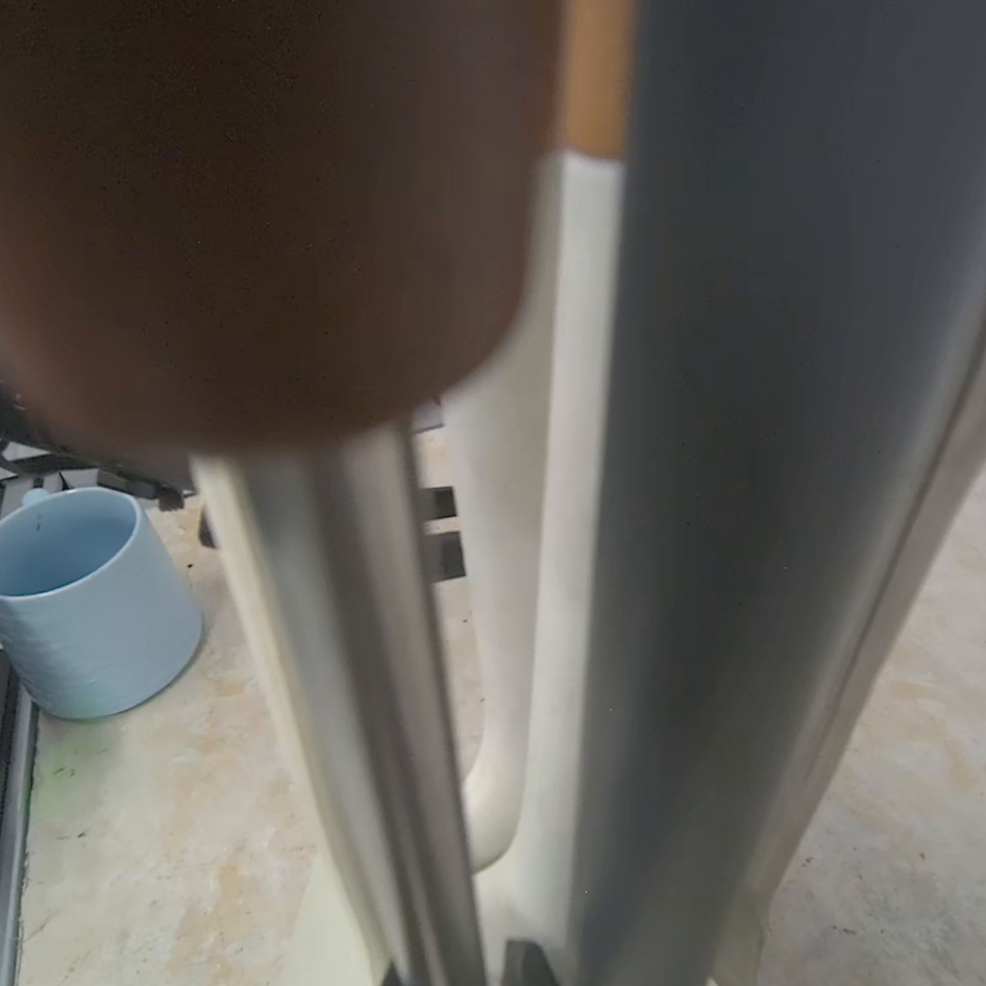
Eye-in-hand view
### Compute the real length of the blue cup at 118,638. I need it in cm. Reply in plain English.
The longest measurement of the blue cup at 118,638 is around 12.5 centimetres.

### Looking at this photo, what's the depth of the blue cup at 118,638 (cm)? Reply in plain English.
Judging by eye, the blue cup at 118,638 is 37.1 centimetres from the camera.

